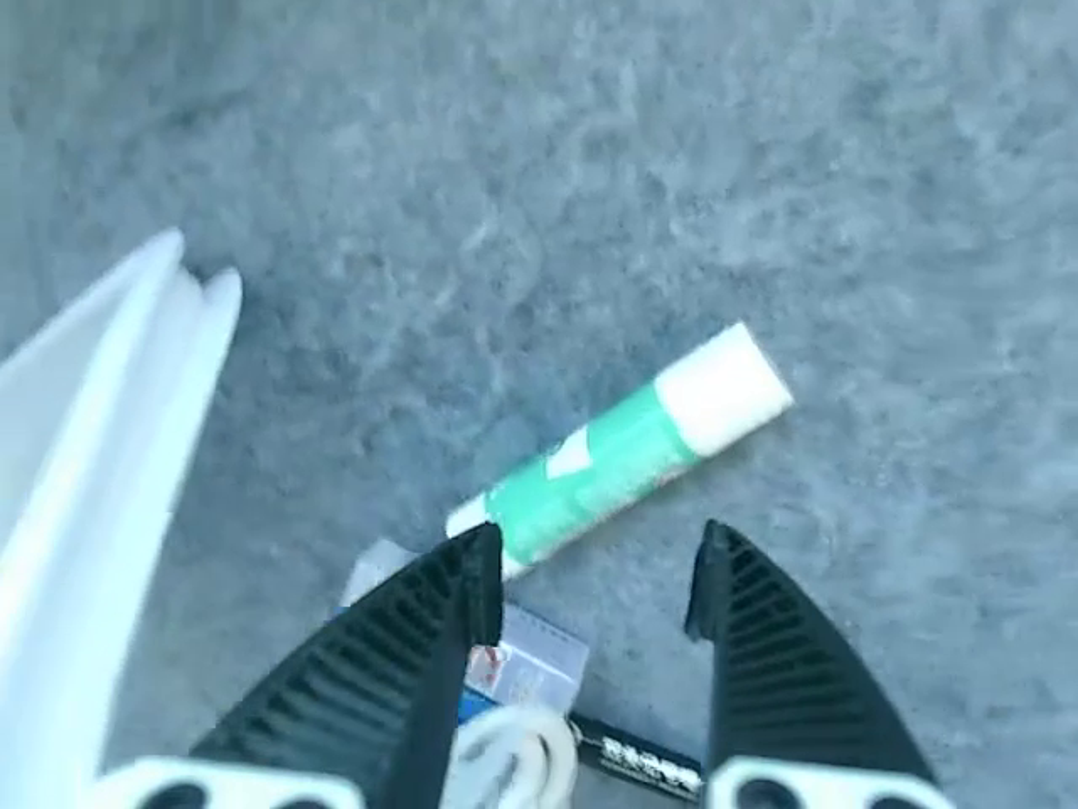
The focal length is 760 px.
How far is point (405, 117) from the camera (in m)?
0.178
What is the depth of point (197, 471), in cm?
21.4
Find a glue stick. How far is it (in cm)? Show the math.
Pixel: (720, 391)
Edges: (591, 421), (640, 498)
Span in the image = sqrt((640 - 591)^2 + (498 - 421)^2) = 91 px
Real span: about 2.0 cm
Distance = focal length * real span / span in the image = 760 * 2.0 / 91 = 16.7 cm
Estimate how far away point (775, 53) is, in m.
0.155
